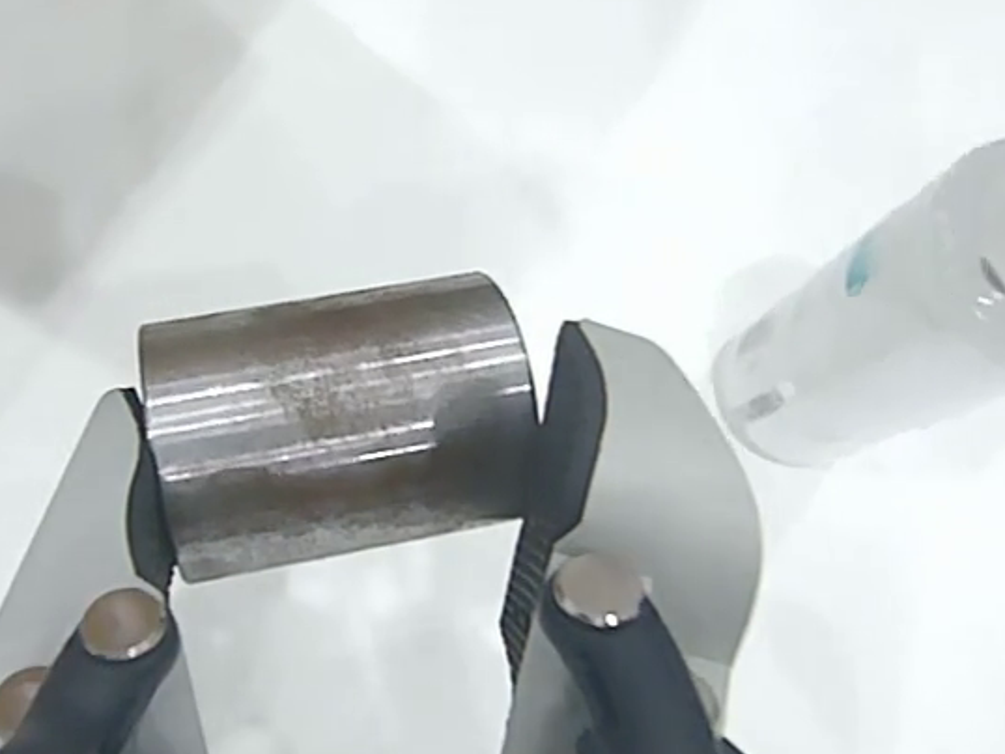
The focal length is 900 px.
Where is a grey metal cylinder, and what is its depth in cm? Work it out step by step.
Pixel: (316, 428)
Endpoints: (154, 456), (530, 383)
Size in pixels = √((530 − 154)² + (456 − 383)²) = 383 px
Physical size ≈ 4.6 cm
Depth = focal length × physical size ÷ size in pixels = 900 × 4.6 ÷ 383 = 10.8 cm
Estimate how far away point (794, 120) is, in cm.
23.9
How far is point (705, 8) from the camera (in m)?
0.247
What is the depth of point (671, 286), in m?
0.229
